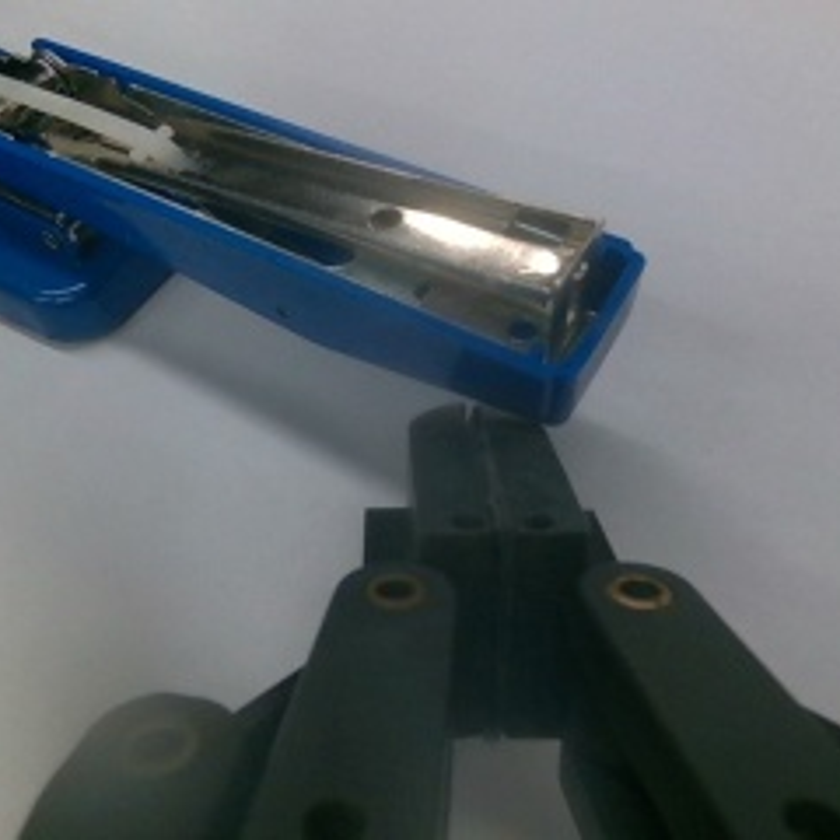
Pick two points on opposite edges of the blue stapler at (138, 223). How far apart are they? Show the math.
True span ≈ 4.4 cm
Opposite edges: (102, 333), (183, 87)
Span in the image = √((183 - 102)² + (333 - 87)²) = 259 px
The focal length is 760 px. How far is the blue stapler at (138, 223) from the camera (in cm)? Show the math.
Depth = focal length × true span / span in the image = 760 × 4.4 / 259 = 12.9 cm
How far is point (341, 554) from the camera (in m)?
0.11
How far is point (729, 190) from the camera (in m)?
0.15
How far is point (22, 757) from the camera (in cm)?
10.1
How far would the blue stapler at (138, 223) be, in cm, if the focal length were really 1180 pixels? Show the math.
Depth = focal length × true span / span in the image = 1180 × 4.4 / 259 = 20.0 cm
